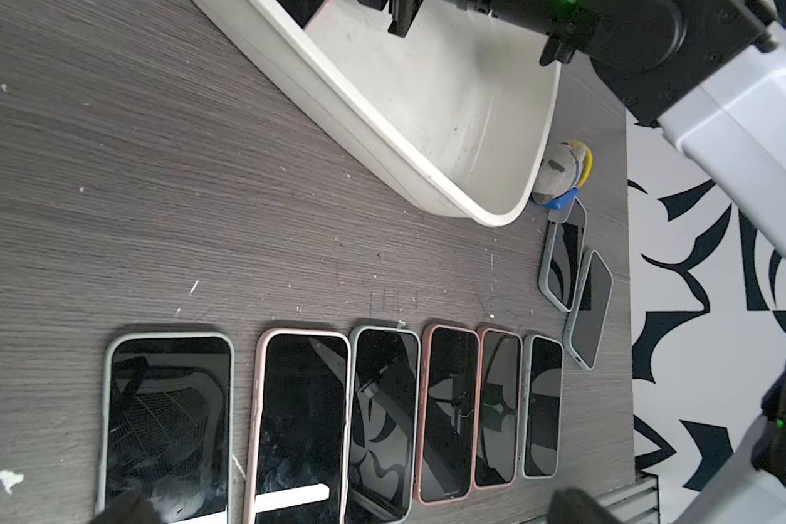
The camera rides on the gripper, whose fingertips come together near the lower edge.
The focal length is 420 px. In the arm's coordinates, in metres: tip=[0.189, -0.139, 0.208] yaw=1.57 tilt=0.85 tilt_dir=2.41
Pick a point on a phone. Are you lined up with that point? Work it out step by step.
Phone: at (168, 374)
Where the gripper would land, going straight down: (146, 406)
Error right in the image ≈ 0.011 m
Error up in the image ≈ 0.017 m
Image right, in the arm's axes = (cos(yaw), sin(yaw)) = (cos(1.57), sin(1.57)) = (0.001, 1.000)
Image up, in the arm's axes = (-sin(yaw), cos(yaw)) = (-1.000, 0.001)
Move = error right × image right + error up × image up = 0.011 × (0.001, 1.000) + 0.017 × (-1.000, 0.001) = (-0.017, 0.011) m
Target = tip + move = (0.189, -0.139) + (-0.017, 0.011) = (0.172, -0.128) m
Length of the move = √((-0.017)² + 0.011²) = 0.02025 m
Lined up (within 0.02 m)? 0.02025 ≥ 0.02, so no
